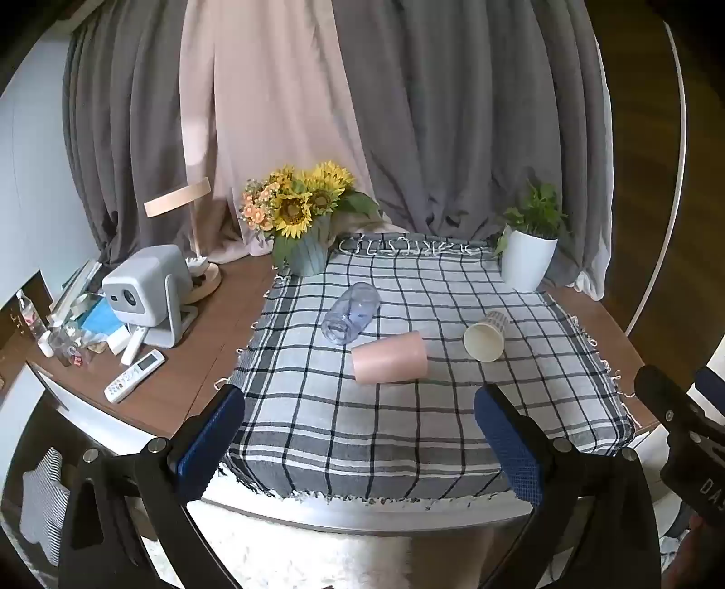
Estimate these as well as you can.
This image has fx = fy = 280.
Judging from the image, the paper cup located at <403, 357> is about 10.7 centimetres long.
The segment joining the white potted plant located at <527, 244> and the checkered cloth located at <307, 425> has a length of 58.4 centimetres.
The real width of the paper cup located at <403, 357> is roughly 6.7 centimetres.
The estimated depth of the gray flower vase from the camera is 66.7 centimetres.
